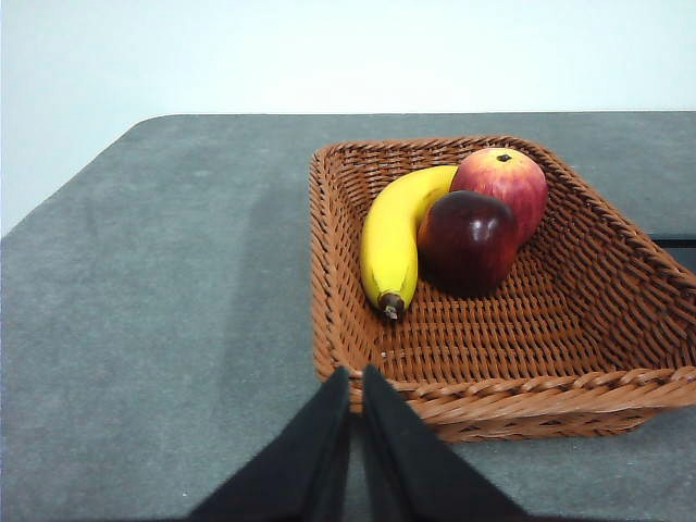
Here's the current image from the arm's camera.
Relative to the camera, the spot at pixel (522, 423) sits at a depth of 0.228 m.
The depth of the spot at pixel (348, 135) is 0.632 m.
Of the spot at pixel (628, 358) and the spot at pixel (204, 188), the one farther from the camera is the spot at pixel (204, 188).
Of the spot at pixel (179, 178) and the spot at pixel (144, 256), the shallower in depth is the spot at pixel (144, 256).
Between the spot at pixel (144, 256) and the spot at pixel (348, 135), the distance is 0.329 m.
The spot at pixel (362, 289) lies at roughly 0.299 m from the camera.
